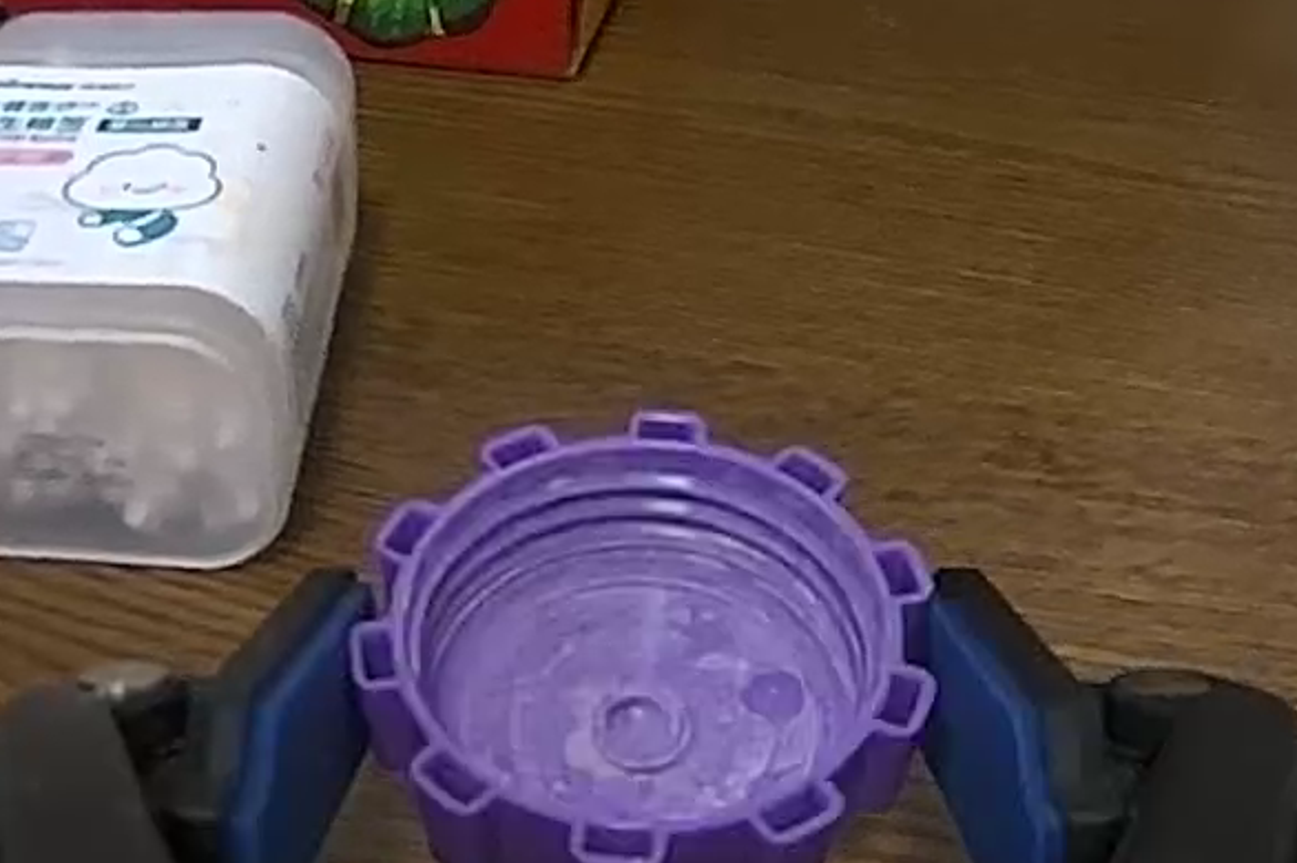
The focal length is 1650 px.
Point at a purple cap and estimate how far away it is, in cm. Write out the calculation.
Pixel: (645, 671)
Edges: (363, 716), (920, 639)
Apparent size = √((920 − 363)² + (716 − 639)²) = 562 px
Real size ≈ 4.6 cm
Depth = focal length × real size ÷ apparent size = 1650 × 4.6 ÷ 562 = 13.5 cm
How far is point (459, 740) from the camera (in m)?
0.133
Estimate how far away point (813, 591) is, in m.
0.145
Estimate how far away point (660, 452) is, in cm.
15.2
